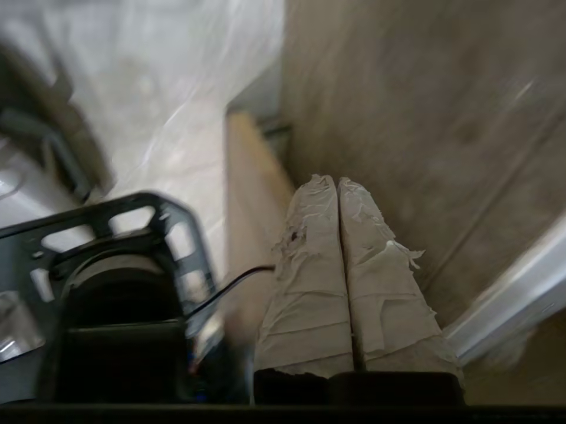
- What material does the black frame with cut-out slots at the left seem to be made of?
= Plastic
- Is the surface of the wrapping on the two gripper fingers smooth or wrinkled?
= Wrinkled
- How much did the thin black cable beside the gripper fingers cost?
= The photo can't tell us what the cable cost.
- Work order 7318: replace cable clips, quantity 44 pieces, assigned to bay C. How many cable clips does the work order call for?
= The work order calls for 44 pieces.
- distance from camera to the spot at x=424, y=117 in m? Round it. Just the number.
= 0.45
